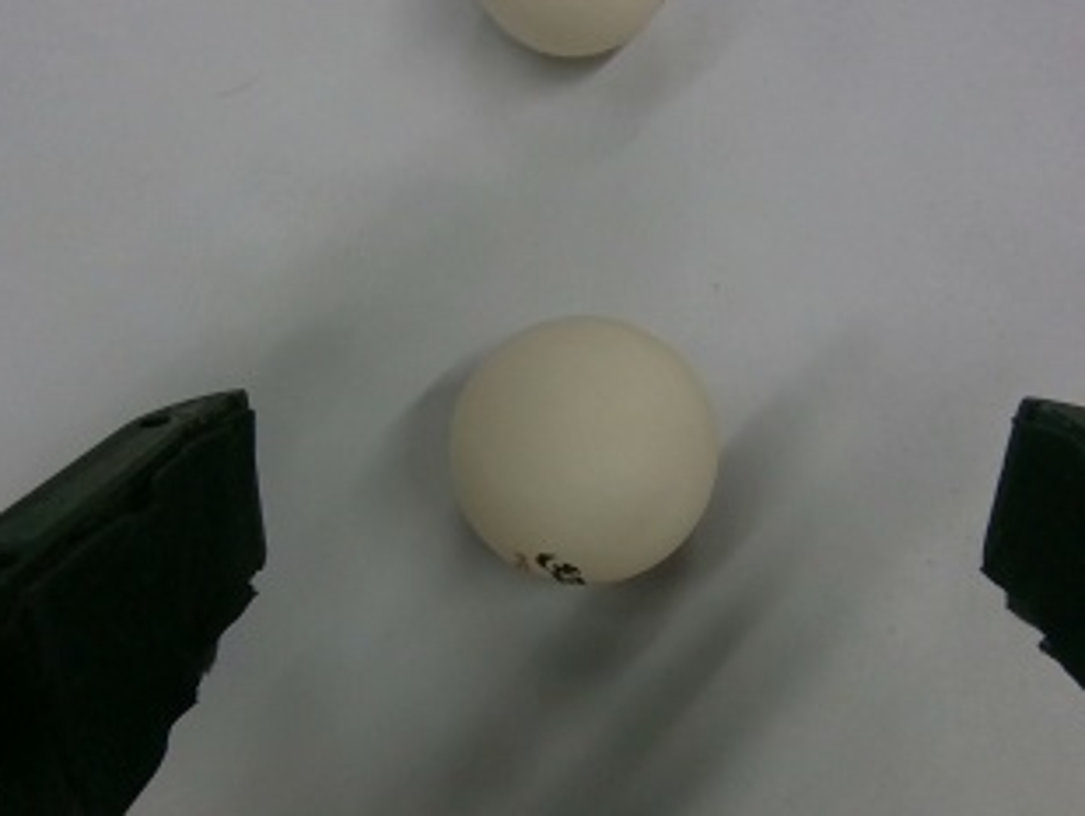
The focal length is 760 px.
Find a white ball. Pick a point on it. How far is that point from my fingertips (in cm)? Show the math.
Where the fingertips would meet: at (617, 446), depth ≈ 11.4 cm
White ball: at (586, 422), depth ≈ 10.0 cm
Ahead = object depth - fingertip depth = 10.0 - 11.4 = -1.4 cm
Right of the fingertips ≈ -0.5 cm
Down from the fingertips ≈ -0.4 cm
Distance = √(ahead² + right² + down²) = √((-1.4)² + (-0.5)² + (-0.4)²) = 1.5 cm
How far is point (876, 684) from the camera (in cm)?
12.8
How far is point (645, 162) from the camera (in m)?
0.150
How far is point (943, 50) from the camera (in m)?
0.155
